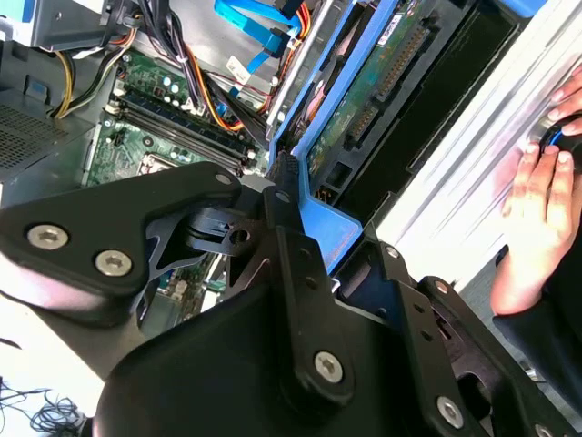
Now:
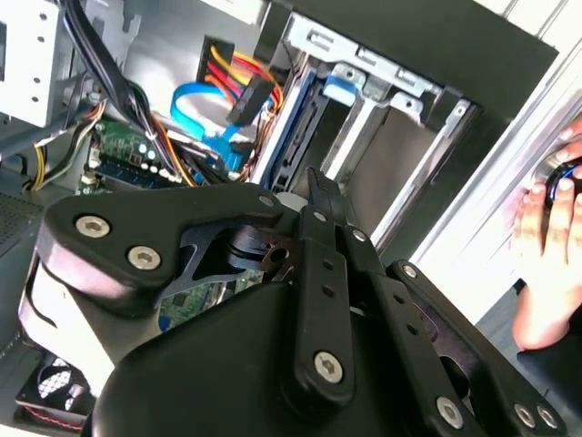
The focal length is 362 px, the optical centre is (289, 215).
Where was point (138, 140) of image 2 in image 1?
[163, 74]
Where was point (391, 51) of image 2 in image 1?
out of view
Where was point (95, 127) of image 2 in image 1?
[123, 57]
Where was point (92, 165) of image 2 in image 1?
[118, 93]
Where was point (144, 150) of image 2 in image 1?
[168, 83]
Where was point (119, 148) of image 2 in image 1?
[144, 81]
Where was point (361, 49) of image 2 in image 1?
out of view
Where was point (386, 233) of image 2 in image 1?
hidden
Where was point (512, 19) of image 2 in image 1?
out of view
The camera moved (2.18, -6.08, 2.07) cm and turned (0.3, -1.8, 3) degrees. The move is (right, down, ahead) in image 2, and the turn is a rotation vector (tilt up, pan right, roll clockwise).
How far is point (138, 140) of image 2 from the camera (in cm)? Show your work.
Same point in image 1: (163, 74)
Lens distortion: small
With the camera's turn undone = (163, 74) rotated by (-0.3, 1.8, -3) degrees = (169, 84)
Disparity in y = 84 - 140 = -56 px
Pixels from centre = 84 - 215 = -131 px
Depth = (focal length * move down - pixels from centre * move ahead) / disparity = (362 * (-6.08) - (-131) * 2.07) / (-56) = (-2200.96 - (-271.17)) / (-56) = -1929.79 / (-56) = 34.5 cm
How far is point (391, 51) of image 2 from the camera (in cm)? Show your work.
Same point in image 1: out of view, so can't triangulate
Estimated depth ~ 16.2 cm
